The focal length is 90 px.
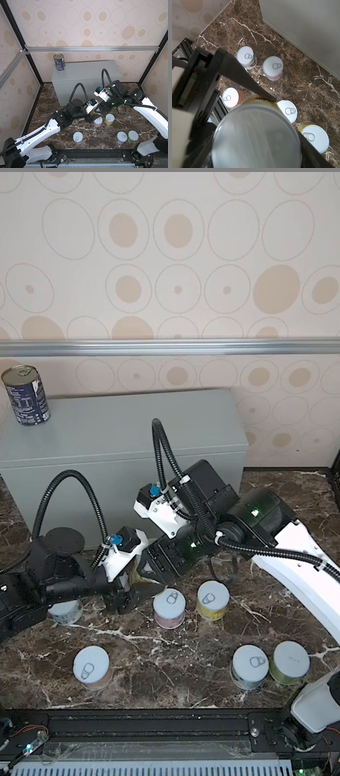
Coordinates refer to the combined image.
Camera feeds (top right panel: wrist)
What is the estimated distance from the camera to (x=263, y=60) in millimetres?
424

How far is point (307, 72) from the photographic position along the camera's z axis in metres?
0.370

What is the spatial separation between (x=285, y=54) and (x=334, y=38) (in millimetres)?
185

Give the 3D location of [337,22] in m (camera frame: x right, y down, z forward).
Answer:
(0.172, -0.121, 0.196)

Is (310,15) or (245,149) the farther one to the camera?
(310,15)

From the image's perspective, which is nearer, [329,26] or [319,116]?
[329,26]

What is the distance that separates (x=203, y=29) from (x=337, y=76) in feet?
2.454

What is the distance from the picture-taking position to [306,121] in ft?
1.121

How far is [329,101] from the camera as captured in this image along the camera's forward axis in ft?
1.107

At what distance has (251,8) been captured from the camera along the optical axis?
19.02 inches

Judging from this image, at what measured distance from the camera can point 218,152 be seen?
0.074m

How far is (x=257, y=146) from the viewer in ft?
0.241

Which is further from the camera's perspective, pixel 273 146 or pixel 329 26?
pixel 329 26

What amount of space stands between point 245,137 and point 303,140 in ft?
0.156

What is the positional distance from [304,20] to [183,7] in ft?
1.903

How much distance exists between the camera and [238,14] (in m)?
0.499

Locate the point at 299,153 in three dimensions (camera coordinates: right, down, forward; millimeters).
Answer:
(32, 48, 71)
